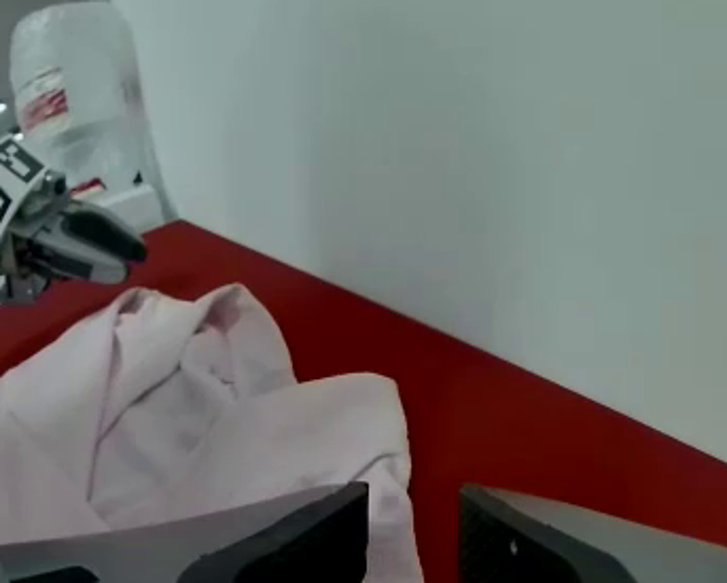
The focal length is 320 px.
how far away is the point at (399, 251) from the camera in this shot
Approx. 258 mm.
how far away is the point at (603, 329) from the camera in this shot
Approx. 155 mm.
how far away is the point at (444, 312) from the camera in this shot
Approx. 247 mm.
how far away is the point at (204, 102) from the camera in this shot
Approx. 412 mm.
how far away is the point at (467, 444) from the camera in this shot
Approx. 164 mm.
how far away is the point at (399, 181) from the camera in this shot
Approx. 230 mm.
